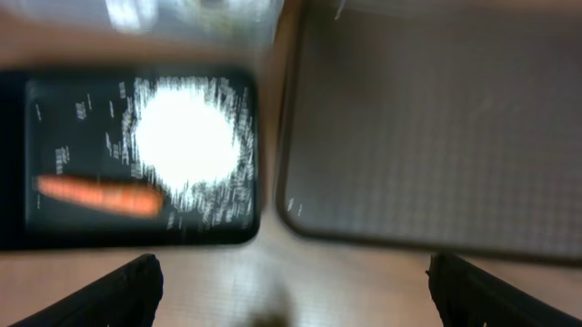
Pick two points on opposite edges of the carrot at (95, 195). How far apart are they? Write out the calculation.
Physical size ≈ 13.8 cm
Opposite edges: (38, 188), (162, 204)
Size in pixels = √((162 - 38)² + (204 - 188)²) = 125 px
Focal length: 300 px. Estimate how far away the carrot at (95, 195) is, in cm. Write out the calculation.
Depth = focal length · physical size / size in pixels = 300 · 13.8 / 125 = 33.1 cm
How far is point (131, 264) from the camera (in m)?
0.082
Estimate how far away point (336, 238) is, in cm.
33.7
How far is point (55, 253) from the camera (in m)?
0.324
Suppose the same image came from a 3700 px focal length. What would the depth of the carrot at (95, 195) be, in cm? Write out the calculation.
Depth = focal length · physical size / size in pixels = 3700 · 13.8 / 125 = 408.5 cm
